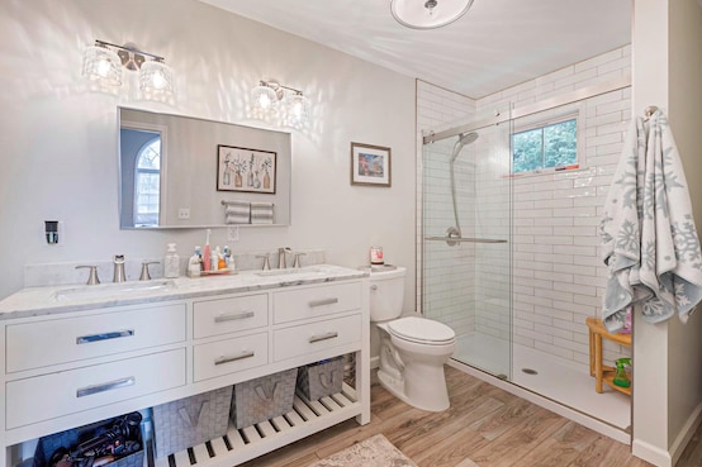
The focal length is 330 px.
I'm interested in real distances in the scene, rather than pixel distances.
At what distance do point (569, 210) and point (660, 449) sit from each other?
1670mm

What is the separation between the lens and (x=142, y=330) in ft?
4.31

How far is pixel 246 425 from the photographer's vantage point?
5.70ft

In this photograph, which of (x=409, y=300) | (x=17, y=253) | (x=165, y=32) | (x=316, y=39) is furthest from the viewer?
(x=409, y=300)

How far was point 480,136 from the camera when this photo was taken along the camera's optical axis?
2639mm

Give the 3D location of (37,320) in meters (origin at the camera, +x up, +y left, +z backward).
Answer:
(-0.30, 1.07, -1.14)

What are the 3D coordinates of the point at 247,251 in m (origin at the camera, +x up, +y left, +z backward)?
(-0.11, 0.65, -2.10)

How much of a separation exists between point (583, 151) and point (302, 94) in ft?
7.36

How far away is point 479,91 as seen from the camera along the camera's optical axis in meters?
3.21

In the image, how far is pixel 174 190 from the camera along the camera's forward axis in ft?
6.03

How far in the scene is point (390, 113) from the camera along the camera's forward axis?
9.05ft

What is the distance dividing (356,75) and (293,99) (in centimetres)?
64

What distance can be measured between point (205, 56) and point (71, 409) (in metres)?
1.84

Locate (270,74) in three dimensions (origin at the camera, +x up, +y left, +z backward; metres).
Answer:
(1.05, 0.53, -2.17)

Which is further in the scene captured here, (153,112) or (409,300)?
(409,300)

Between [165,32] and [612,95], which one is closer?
[165,32]

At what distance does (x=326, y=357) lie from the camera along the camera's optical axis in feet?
6.01

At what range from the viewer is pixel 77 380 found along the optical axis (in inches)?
47.5

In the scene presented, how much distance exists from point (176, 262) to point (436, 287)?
83.7 inches

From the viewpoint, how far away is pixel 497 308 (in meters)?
2.75

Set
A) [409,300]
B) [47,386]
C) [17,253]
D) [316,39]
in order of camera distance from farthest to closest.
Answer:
[409,300] → [316,39] → [17,253] → [47,386]

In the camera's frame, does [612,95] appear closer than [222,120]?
No

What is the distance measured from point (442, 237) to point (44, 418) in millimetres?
2643
